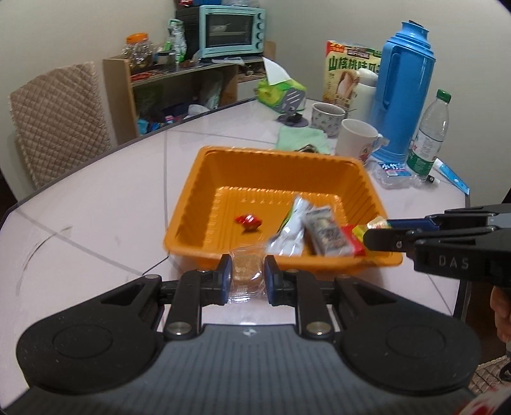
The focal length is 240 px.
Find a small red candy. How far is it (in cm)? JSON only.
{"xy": [248, 220], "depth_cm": 32.6}
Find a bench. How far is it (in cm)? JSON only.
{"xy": [95, 204], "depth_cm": 36.2}
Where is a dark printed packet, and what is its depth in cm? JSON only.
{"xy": [324, 232], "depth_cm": 28.6}
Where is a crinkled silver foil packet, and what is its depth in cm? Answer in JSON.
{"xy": [290, 232], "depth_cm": 31.0}
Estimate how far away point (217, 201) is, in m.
0.38
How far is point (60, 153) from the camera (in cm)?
79.5
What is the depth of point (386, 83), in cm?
39.4
